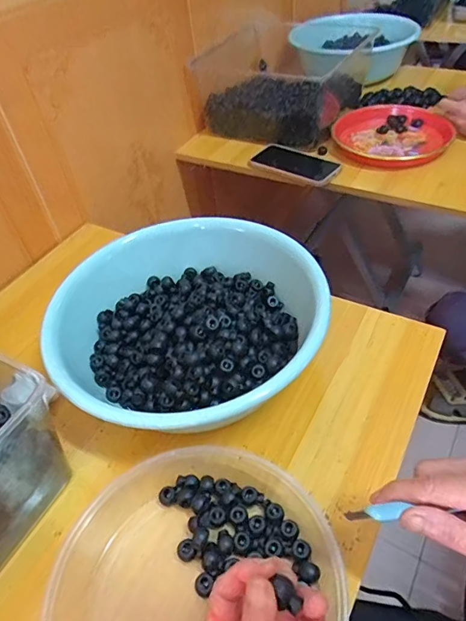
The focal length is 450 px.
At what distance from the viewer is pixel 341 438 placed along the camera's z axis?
1.508 ft

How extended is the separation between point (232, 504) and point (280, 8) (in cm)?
112.4

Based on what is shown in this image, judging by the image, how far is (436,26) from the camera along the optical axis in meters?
1.180

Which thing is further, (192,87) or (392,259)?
(392,259)

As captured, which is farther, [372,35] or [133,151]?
[372,35]

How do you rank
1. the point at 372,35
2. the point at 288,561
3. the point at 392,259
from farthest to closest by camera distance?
1. the point at 392,259
2. the point at 372,35
3. the point at 288,561

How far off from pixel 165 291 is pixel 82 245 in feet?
0.804

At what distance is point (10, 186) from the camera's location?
25.55 inches

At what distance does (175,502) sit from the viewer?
16.69 inches

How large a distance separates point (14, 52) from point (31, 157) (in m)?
0.135

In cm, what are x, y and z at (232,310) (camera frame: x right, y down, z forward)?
(-0.1, 0.0, 52.1)

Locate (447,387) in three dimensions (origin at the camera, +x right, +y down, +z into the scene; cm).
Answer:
(46.4, 16.6, 97.9)

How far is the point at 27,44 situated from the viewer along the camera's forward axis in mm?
593

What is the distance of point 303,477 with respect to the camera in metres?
0.438

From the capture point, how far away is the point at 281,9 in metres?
1.083

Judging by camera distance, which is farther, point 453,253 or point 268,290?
point 453,253

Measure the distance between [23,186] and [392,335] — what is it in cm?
55.8

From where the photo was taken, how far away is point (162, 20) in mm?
774

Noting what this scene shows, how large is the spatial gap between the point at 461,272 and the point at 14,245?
1303 mm

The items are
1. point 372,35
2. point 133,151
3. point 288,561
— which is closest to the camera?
point 288,561

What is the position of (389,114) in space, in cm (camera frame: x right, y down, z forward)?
(30.3, -38.0, 87.7)

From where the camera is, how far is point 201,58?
2.898 ft
